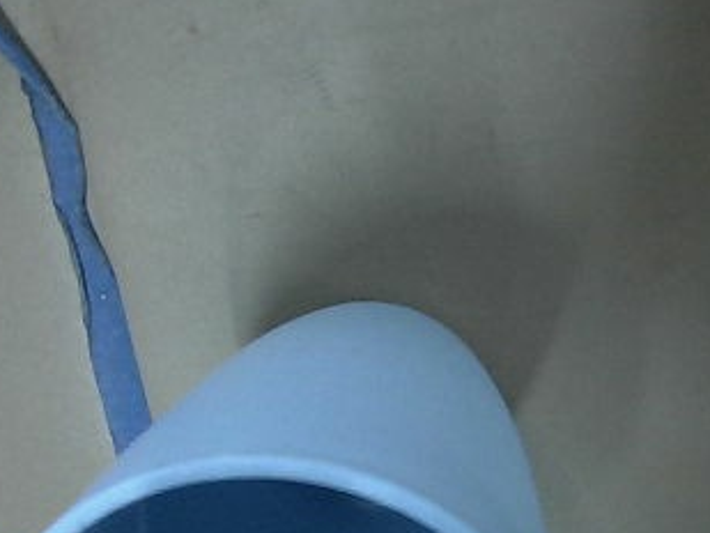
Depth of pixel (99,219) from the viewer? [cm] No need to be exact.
24 centimetres
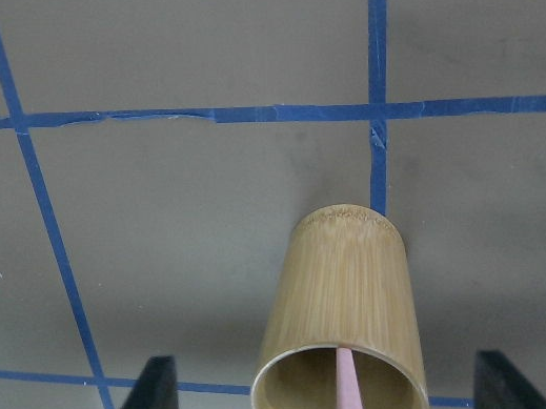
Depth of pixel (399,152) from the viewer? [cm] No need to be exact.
30 centimetres
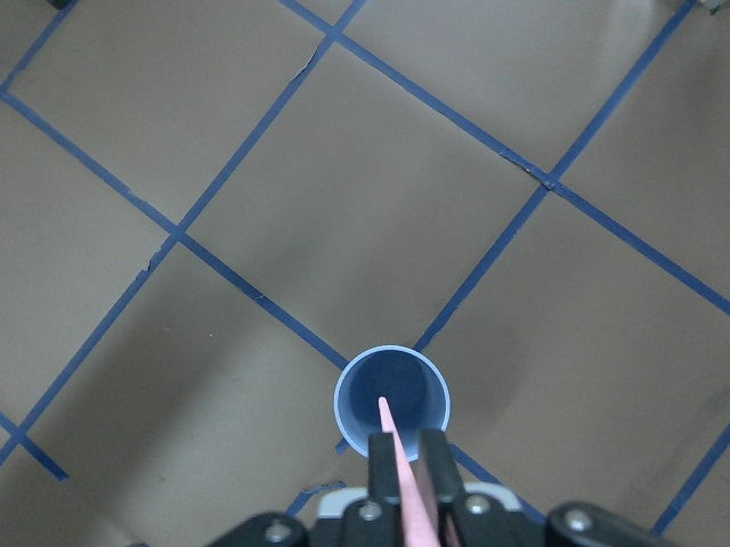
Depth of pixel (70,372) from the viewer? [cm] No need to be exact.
49 centimetres
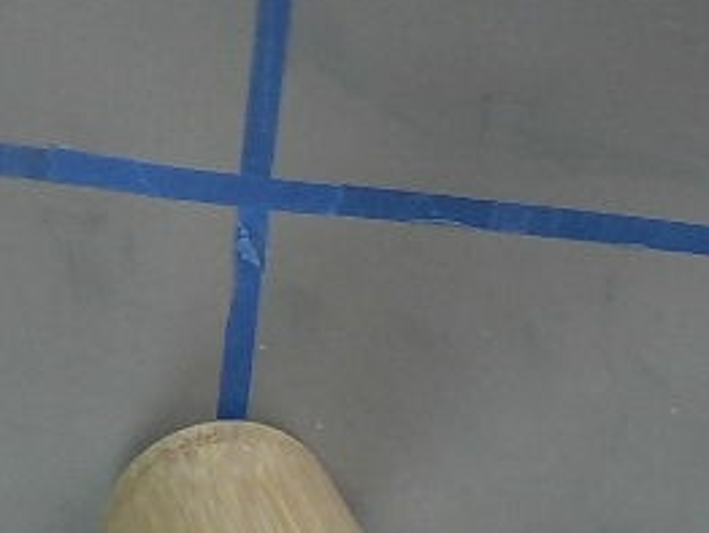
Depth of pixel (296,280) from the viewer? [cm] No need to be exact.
41 centimetres
